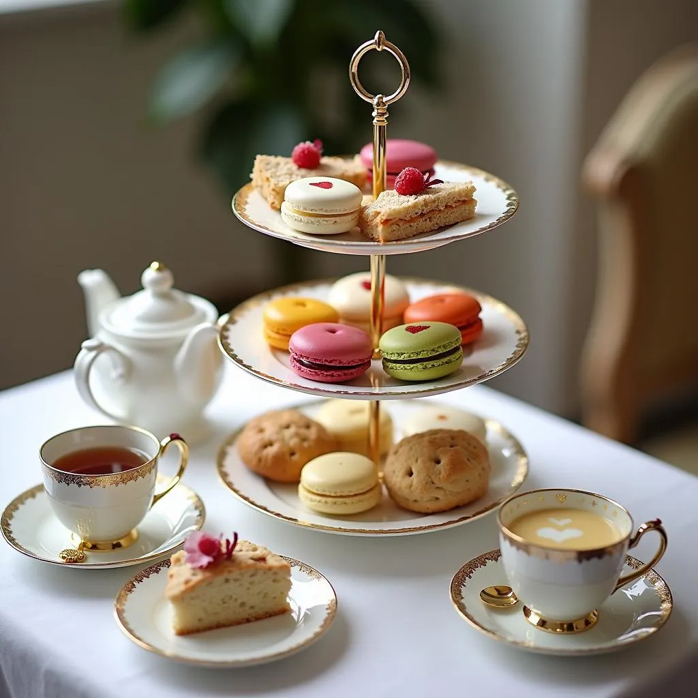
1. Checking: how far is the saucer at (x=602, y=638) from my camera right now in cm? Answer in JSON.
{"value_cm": 97.3}
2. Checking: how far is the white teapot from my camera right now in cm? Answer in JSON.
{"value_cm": 118.8}
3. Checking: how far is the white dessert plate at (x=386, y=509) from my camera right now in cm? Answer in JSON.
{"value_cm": 110.1}
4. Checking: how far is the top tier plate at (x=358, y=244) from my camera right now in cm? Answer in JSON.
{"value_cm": 102.2}
